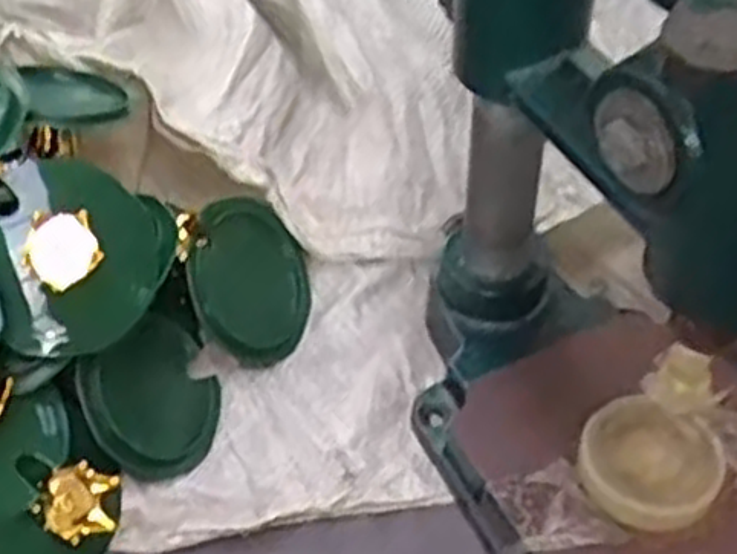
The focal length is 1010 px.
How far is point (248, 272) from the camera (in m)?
0.463
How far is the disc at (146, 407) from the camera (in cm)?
43.5
